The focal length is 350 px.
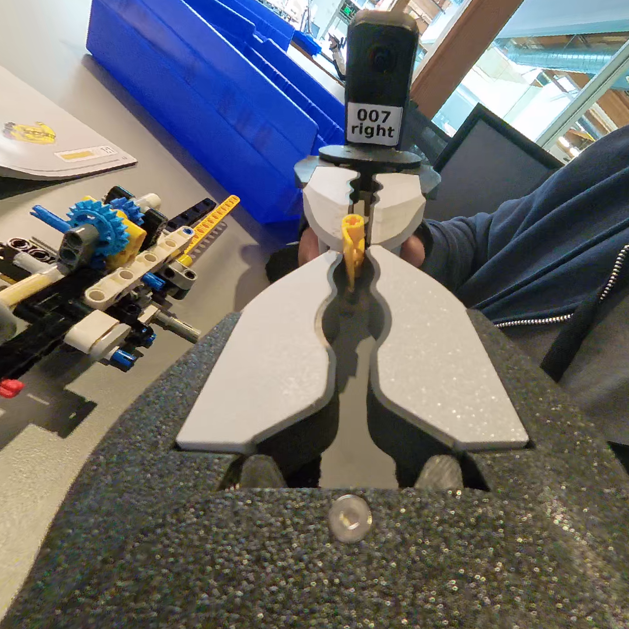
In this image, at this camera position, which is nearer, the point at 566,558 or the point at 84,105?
the point at 566,558

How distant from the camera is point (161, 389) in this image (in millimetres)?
79

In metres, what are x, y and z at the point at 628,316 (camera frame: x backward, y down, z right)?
(-0.228, 0.000, 0.225)

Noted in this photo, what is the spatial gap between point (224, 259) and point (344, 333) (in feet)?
0.348

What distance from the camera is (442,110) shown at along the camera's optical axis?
3.865 m

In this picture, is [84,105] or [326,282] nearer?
[326,282]

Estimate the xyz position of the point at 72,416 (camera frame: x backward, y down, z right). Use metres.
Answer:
(-0.148, 0.036, -0.089)

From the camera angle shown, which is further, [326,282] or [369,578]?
[326,282]

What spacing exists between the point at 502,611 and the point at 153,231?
0.168 metres

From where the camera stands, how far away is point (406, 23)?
0.188m

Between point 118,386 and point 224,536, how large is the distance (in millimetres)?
131

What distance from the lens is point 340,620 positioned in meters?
0.045

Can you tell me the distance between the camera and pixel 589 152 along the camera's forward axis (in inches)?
11.88

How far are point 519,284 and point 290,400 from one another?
0.315 m

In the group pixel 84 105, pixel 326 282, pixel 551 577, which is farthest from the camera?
pixel 84 105

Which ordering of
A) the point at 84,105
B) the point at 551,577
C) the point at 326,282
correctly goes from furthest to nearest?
the point at 84,105
the point at 326,282
the point at 551,577

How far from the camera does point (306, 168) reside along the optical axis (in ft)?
0.689

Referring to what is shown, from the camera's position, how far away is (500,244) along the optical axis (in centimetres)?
37.7

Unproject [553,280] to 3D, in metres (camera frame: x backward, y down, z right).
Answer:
(-0.282, -0.032, 0.209)

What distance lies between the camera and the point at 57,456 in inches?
5.46

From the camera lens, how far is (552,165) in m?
0.680

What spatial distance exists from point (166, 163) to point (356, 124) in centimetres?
16.6

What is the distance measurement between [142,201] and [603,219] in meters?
0.354
